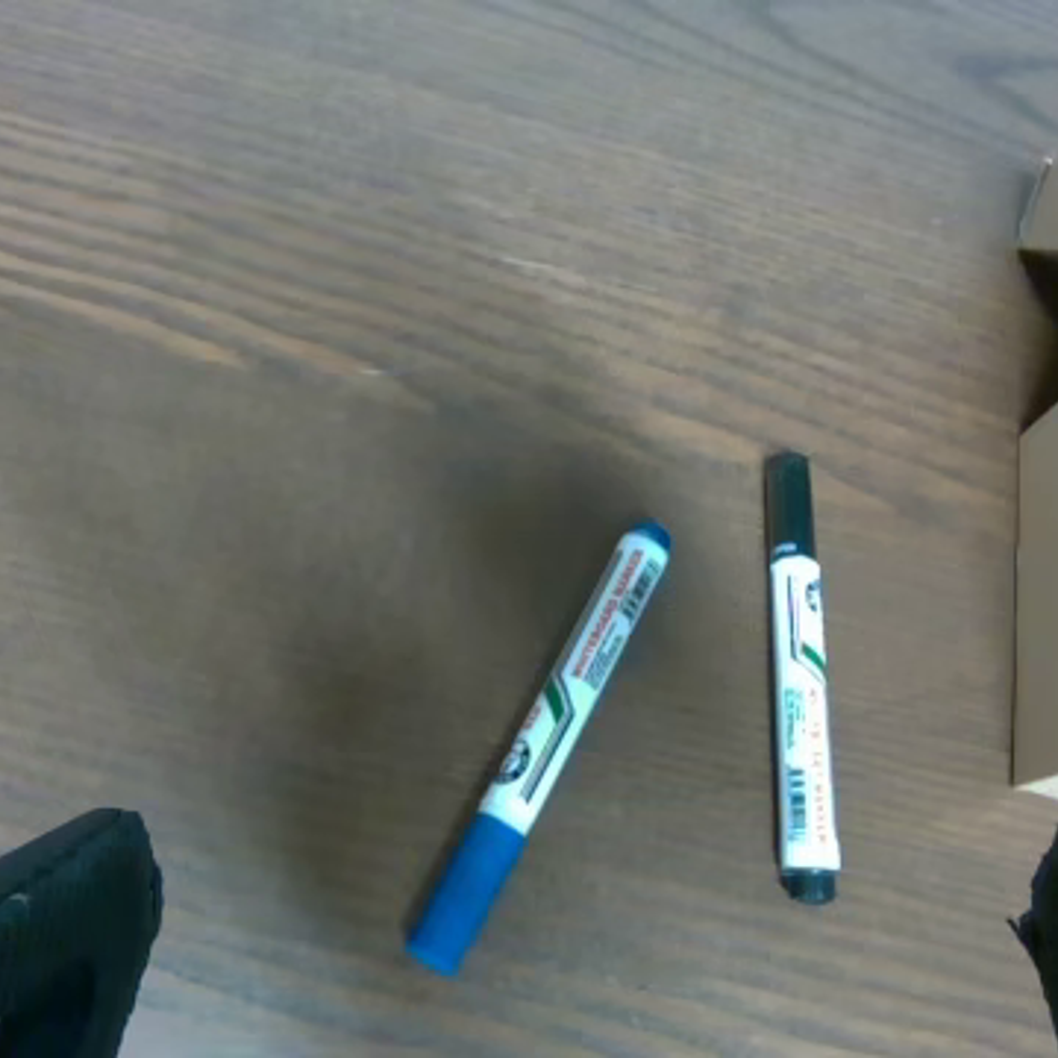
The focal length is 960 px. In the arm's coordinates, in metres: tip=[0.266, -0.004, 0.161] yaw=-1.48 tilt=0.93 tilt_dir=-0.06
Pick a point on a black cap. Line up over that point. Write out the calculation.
Black cap: pixel (789, 468)
Spot straight below the gripper: (451, 947)
Offset right in the picture ≈ 0.101 m
Offset up in the picture ≈ 0.148 m
Picture right, in the arm's axes = (cos(yaw), sin(yaw)) = (cos(-1.48), sin(-1.48)) = (0.091, -0.996)
Picture up, in the arm's axes = (-sin(yaw), cos(yaw)) = (0.996, 0.091)
Move = offset right × picture right + offset up × picture up = 0.101 × (0.091, -0.996) + 0.148 × (0.996, 0.091) = (0.157, -0.087) m
New position = tip + move = (0.266, -0.004) + (0.157, -0.087) = (0.423, -0.091) m
Length of the move = √(0.157² + (-0.087)²) = 0.179 m
Lined up before moving (within 0.02 m)? 0.179 ≥ 0.02, so no
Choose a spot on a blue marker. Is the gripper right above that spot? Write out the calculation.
Blue marker: pixel (486, 853)
Spot straight below the gripper: (451, 947)
Offset right in the picture ≈ 0.007 m
Offset up in the picture ≈ 0.022 m
Picture right, in the arm's axes = (cos(yaw), sin(yaw)) = (cos(-1.48), sin(-1.48)) = (0.091, -0.996)
Picture up, in the arm's axes = (-sin(yaw), cos(yaw)) = (0.996, 0.091)
Move = offset right × picture right + offset up × picture up = 0.007 × (0.091, -0.996) + 0.022 × (0.996, 0.091) = (0.023, -0.005) m
New position = tip + move = (0.266, -0.004) + (0.023, -0.005) = (0.289, -0.009) m
Length of the move = √(0.023² + (-0.005)²) = 0.024 m
Lined up (within 0.02 m)? 0.024 ≥ 0.02, so no
